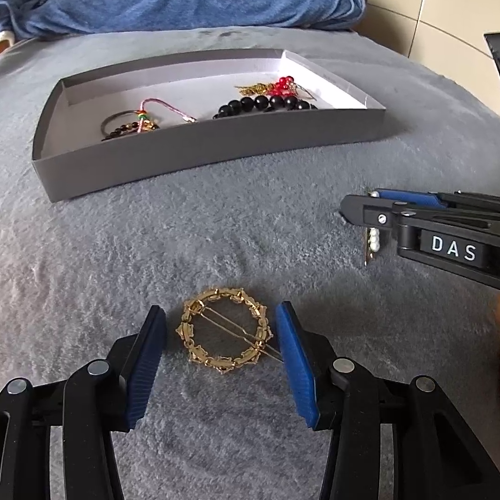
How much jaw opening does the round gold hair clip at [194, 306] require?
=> 37 millimetres
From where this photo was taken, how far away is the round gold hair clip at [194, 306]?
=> 126 millimetres
